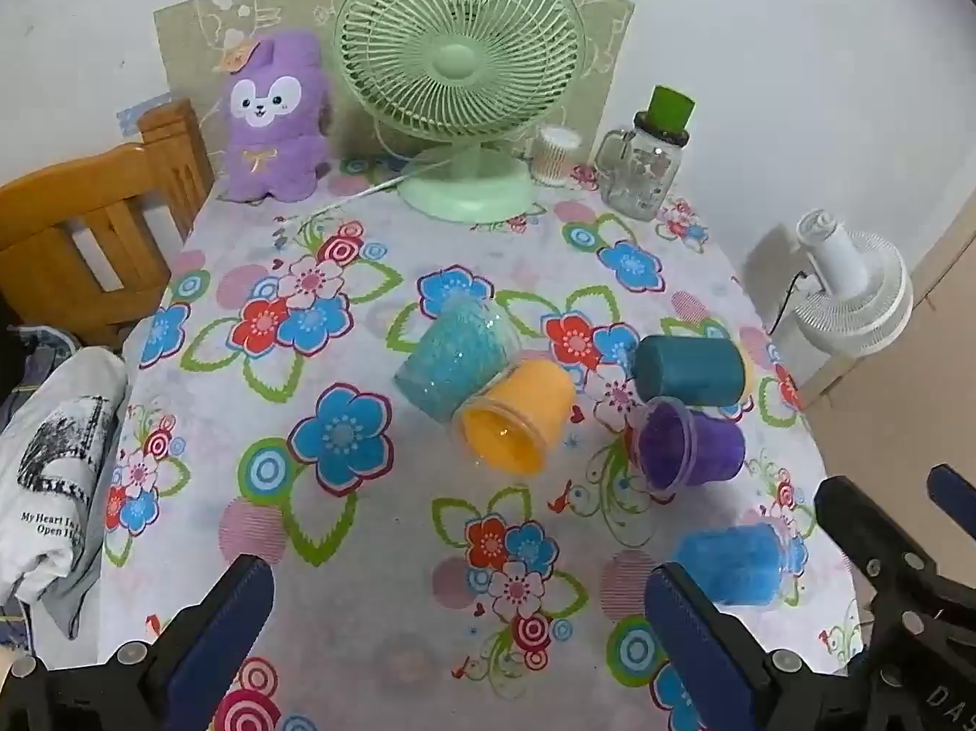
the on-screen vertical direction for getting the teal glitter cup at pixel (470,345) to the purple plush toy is up
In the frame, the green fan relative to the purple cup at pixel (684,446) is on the left.
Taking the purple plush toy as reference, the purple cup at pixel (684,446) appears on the right side in the photo.
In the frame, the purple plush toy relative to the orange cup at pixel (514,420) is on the left.
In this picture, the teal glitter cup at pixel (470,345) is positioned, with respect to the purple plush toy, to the right.
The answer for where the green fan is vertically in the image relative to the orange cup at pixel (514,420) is up.
